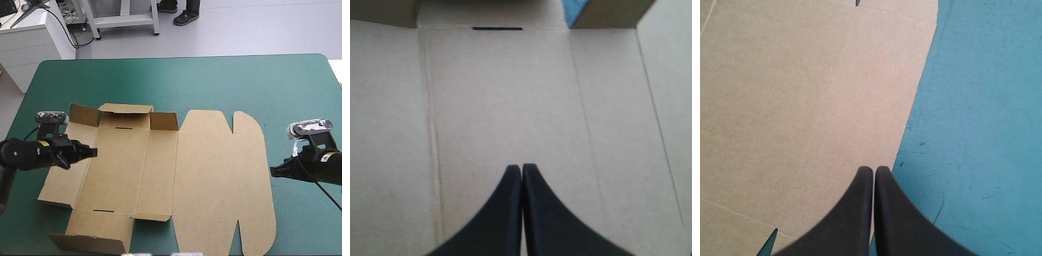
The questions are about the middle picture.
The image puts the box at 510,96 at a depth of 11.8 inches.
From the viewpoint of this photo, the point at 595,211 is 11.5 inches away.
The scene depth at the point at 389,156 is 10.1 inches.
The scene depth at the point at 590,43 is 13.4 inches.
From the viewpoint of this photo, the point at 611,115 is 12.8 inches away.
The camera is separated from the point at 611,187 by 11.9 inches.
